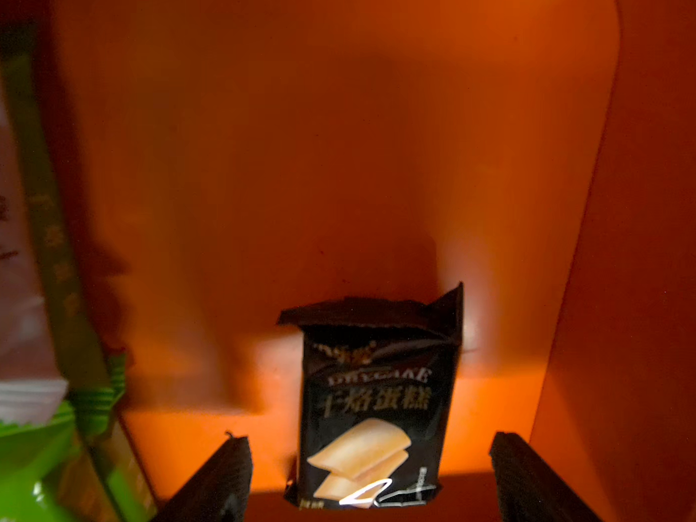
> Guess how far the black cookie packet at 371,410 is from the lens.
9 centimetres.
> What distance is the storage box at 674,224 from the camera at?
7 centimetres.
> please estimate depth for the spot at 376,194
9 centimetres.
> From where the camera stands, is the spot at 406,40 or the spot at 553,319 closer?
The spot at 406,40.
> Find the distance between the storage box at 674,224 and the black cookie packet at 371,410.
8 centimetres.
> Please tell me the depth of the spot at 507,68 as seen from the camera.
8 centimetres.
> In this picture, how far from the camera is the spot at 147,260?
9 centimetres.
